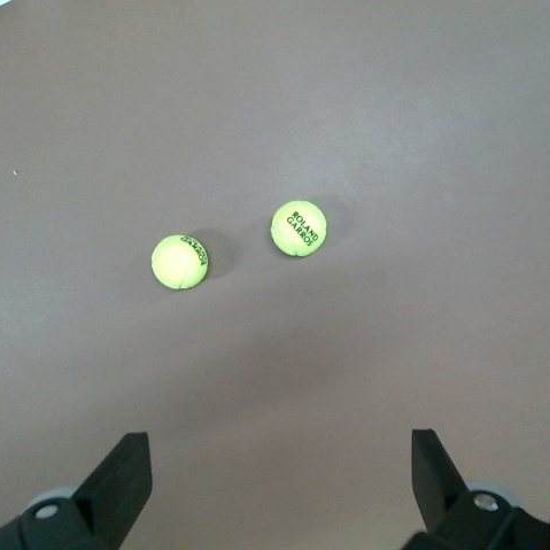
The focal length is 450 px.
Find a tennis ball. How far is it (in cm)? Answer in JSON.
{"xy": [178, 256], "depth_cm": 53.0}
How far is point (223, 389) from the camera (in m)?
0.612
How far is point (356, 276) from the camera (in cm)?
59.4
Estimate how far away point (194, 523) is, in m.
0.636
